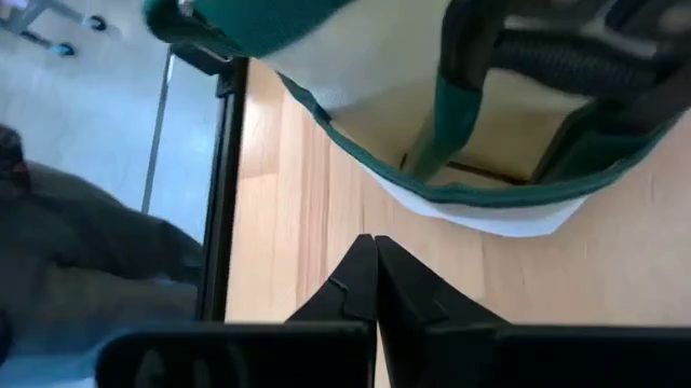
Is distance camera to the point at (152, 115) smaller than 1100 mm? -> no
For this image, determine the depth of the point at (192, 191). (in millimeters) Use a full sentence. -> The distance from the camera to the point at (192, 191) is 1747 mm.
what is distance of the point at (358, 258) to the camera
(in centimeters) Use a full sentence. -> The estimated depth of the point at (358, 258) from the camera is 8.7 cm.
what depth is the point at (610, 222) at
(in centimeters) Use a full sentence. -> The distance from the camera to the point at (610, 222) is 15.0 cm.
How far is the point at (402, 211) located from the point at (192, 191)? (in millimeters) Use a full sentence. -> The point at (402, 211) and the point at (192, 191) sit about 1734 mm from each other.
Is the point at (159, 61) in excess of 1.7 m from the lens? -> yes
